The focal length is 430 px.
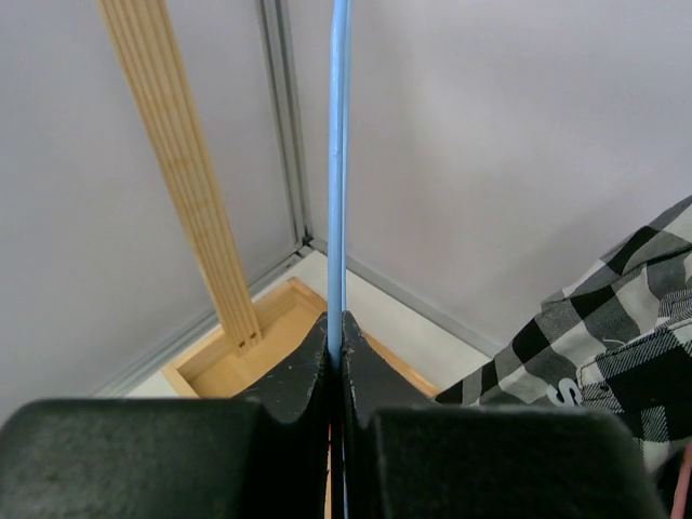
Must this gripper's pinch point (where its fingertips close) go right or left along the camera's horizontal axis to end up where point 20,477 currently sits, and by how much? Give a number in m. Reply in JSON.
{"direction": "left", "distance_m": 0.020}

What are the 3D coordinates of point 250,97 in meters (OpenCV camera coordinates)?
(-0.139, -0.241, 0.616)

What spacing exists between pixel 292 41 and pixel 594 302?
50.4cm

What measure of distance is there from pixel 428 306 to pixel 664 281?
1.477 ft

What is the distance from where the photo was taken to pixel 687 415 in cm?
16.3

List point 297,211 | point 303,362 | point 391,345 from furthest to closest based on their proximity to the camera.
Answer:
1. point 297,211
2. point 391,345
3. point 303,362

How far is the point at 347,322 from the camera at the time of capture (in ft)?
0.437

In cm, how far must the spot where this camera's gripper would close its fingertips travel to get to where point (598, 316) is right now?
26.1

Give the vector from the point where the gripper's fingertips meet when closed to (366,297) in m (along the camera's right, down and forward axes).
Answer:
(0.038, 0.039, 0.574)

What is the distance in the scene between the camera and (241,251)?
0.755 metres

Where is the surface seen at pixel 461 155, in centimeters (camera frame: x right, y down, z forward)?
(13.8, -12.9, 50.5)

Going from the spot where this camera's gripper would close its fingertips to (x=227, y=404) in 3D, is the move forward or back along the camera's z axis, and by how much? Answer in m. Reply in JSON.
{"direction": "back", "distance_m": 0.115}

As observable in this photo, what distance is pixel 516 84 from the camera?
415mm

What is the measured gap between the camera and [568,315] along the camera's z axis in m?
0.343

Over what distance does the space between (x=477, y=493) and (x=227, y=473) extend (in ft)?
0.059

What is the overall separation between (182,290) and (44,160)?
28.8 centimetres

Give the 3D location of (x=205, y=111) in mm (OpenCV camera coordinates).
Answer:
(-189, -205, 571)

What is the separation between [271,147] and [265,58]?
0.453 ft

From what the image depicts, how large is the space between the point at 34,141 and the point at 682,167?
61.9 centimetres

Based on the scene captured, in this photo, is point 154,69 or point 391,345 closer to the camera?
point 154,69

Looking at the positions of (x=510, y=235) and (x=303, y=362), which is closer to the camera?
(x=303, y=362)

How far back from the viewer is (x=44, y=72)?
0.416 m

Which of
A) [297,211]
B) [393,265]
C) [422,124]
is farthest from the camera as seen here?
[297,211]

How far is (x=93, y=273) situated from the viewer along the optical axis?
0.556 m

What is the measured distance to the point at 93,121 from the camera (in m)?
0.469

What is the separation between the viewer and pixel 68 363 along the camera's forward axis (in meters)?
0.591

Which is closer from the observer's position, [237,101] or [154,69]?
[154,69]
